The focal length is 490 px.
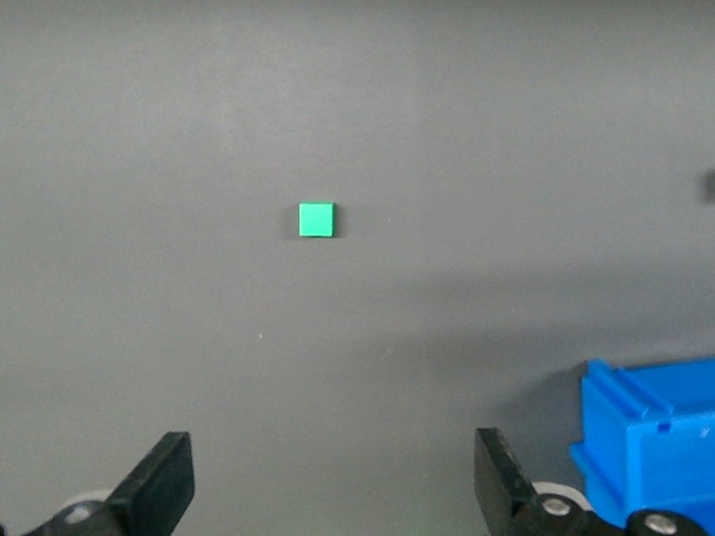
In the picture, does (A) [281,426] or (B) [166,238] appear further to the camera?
(A) [281,426]

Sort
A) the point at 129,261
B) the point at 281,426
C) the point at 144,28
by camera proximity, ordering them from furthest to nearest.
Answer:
the point at 281,426
the point at 129,261
the point at 144,28

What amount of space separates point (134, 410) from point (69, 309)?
0.150 m

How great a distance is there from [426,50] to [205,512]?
25.41 inches

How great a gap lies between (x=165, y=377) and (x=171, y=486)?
20.24 inches

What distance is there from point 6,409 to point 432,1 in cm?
71.3

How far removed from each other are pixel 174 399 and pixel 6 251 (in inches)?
10.41

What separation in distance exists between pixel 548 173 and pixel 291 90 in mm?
302

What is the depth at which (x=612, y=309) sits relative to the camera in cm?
57.7

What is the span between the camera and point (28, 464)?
0.637m

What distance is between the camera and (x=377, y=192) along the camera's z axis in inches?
21.85

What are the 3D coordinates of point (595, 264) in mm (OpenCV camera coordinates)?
(283, -4, 566)

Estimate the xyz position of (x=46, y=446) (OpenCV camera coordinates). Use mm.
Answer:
(-408, 235, 631)

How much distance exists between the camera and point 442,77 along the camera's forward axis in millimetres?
527

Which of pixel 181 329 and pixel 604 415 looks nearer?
pixel 604 415

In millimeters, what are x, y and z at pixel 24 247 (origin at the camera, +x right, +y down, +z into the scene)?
(-394, -24, 575)

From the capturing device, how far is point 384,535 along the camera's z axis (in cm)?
64.9

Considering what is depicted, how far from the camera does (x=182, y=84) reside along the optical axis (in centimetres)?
53.3

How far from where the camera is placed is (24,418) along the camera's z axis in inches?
24.53

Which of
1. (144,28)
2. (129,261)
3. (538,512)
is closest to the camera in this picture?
(538,512)

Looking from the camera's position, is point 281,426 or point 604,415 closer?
point 604,415

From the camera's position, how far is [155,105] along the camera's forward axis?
538 mm

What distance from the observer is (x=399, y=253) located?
56.9 centimetres
